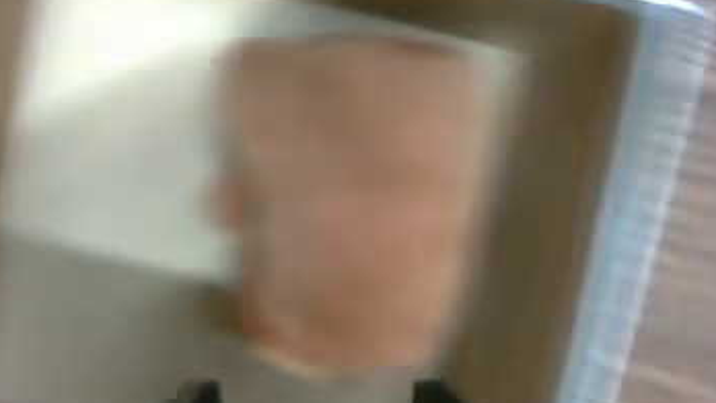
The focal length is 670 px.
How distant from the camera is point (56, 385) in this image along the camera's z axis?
24.8cm

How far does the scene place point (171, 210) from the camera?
0.247 metres

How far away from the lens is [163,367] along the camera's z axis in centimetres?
25.3

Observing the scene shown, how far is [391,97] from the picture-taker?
0.171m

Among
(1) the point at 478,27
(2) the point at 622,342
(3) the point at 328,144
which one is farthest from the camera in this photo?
(2) the point at 622,342

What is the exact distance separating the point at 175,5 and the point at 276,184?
4.02 inches

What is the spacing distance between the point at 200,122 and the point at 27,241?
0.258 feet

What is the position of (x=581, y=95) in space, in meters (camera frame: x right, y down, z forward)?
(0.064, -0.031, 0.196)

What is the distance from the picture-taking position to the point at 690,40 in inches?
10.63

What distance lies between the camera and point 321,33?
24.6 cm

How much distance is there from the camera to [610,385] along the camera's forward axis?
28.3cm

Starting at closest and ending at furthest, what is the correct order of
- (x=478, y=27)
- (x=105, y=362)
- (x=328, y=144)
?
(x=328, y=144)
(x=478, y=27)
(x=105, y=362)

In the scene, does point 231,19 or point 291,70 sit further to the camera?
point 231,19

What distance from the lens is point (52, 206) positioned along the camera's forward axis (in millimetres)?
240

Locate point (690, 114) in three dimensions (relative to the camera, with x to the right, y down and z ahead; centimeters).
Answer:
(13.1, -3.5, 27.4)

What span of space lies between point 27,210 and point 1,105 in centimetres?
4.0

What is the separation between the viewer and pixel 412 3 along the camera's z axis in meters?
0.217

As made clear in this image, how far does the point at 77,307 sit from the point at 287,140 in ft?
0.413

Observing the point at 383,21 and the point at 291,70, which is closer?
the point at 291,70

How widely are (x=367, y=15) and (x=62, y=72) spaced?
11.4cm

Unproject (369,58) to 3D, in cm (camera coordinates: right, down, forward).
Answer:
(0.3, -3.8, 17.5)

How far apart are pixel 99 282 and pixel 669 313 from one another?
227 millimetres

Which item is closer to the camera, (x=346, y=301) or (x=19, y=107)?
(x=346, y=301)
